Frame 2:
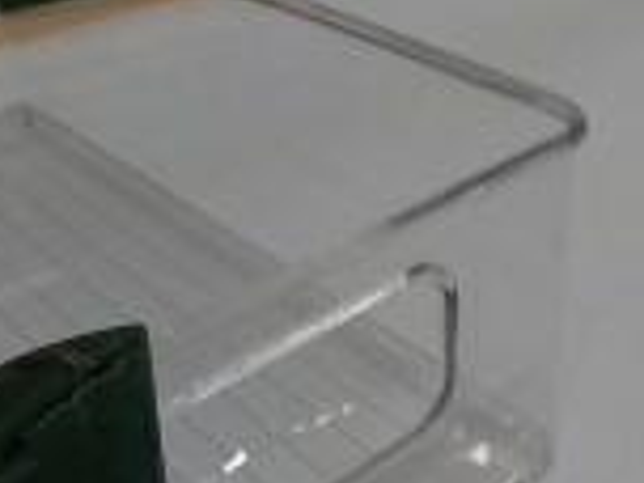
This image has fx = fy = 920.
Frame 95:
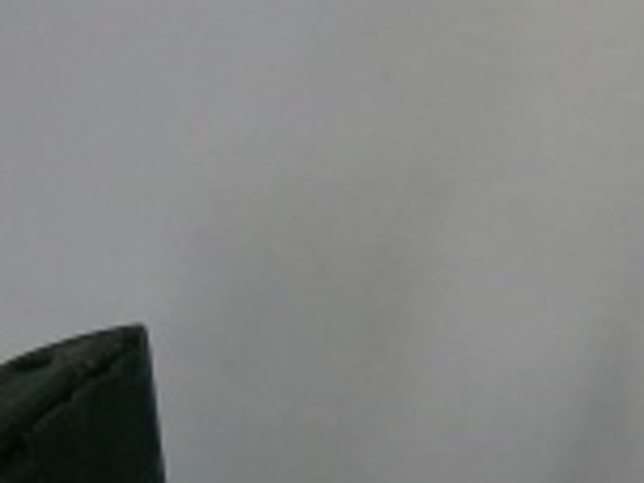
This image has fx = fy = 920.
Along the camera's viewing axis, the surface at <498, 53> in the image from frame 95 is 11 in out.
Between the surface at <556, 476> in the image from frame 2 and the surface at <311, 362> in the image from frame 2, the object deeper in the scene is the surface at <311, 362> in the image from frame 2.
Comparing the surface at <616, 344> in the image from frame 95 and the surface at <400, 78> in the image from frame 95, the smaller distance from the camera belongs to the surface at <616, 344> in the image from frame 95.
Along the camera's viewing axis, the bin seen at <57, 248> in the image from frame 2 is 11 in out.
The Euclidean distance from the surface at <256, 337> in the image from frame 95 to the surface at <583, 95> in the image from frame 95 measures 5 in.
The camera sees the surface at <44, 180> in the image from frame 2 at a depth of 12 in.
